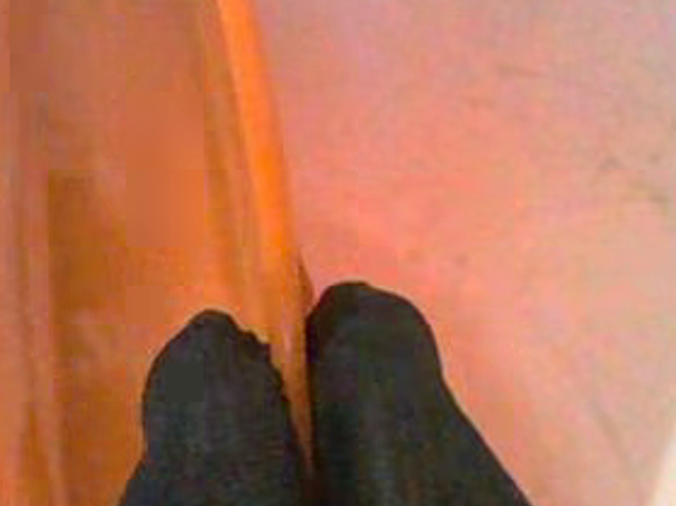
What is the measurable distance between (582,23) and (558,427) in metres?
0.052

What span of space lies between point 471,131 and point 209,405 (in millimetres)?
83

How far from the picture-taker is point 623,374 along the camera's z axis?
0.120 meters

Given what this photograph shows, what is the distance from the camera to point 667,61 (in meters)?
0.118

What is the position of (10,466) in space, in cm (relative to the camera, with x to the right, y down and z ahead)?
(-8.2, 5.4, 23.4)

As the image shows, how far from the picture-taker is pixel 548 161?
0.133 meters

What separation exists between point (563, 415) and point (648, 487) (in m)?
0.015

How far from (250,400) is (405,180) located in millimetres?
87

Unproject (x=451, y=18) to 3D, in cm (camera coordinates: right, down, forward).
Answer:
(1.7, -3.5, 15.2)

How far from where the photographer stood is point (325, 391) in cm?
8.2

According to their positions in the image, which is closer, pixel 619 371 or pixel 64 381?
pixel 619 371

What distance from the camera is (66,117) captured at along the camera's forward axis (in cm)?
19.1

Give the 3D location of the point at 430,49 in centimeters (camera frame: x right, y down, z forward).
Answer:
(1.4, -3.2, 15.6)

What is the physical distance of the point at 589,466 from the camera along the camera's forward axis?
12.2 centimetres

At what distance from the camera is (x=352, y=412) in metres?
0.077

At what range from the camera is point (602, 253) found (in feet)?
0.408

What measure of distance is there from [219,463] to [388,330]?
2.8cm

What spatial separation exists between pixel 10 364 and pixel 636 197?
0.534 feet

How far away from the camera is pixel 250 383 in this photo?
7.8 centimetres

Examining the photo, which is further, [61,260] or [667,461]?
[61,260]

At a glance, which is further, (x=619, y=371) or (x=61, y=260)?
(x=61, y=260)
